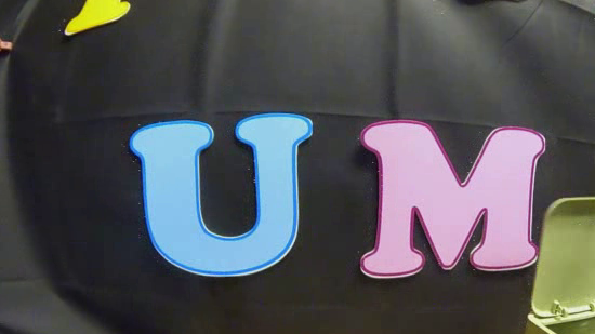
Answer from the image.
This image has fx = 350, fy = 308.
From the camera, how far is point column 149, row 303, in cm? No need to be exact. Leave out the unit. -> 59
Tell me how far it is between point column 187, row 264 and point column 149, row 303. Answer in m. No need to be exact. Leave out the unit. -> 0.15
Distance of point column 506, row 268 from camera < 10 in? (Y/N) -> N.
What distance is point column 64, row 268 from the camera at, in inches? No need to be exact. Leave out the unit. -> 23
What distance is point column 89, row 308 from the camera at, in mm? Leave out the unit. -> 582
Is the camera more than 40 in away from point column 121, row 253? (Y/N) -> N.
